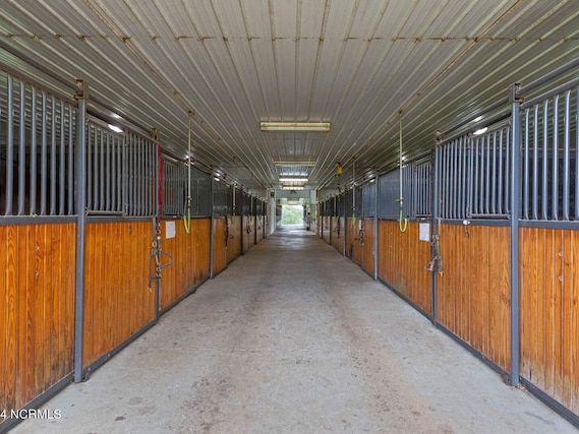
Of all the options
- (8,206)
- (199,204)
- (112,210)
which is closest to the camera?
(8,206)

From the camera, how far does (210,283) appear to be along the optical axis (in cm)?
591

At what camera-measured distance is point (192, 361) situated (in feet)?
8.95

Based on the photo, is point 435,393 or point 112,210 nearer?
point 435,393

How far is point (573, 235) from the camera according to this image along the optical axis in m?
1.87

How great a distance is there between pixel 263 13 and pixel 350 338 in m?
2.94

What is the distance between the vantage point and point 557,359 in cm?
198

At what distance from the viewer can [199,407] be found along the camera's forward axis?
6.82ft

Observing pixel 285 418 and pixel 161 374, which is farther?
pixel 161 374

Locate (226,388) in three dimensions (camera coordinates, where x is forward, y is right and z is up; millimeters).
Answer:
(2293, -425, -1162)

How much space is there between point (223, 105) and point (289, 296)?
292 cm

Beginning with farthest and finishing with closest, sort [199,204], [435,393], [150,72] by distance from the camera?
[199,204] → [150,72] → [435,393]

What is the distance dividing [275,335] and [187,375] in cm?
100

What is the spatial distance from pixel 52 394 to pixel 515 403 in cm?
291

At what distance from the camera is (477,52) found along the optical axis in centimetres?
329

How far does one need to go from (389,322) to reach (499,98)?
336 cm

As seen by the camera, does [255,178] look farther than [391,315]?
Yes

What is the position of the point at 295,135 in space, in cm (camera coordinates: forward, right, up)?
(668, 12, 161)

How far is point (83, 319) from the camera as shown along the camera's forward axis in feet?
7.88

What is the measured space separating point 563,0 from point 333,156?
6.28 metres

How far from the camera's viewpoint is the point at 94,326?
2.53 m

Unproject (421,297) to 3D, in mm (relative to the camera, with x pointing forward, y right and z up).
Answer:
(3998, 1572, -954)

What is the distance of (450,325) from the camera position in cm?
324
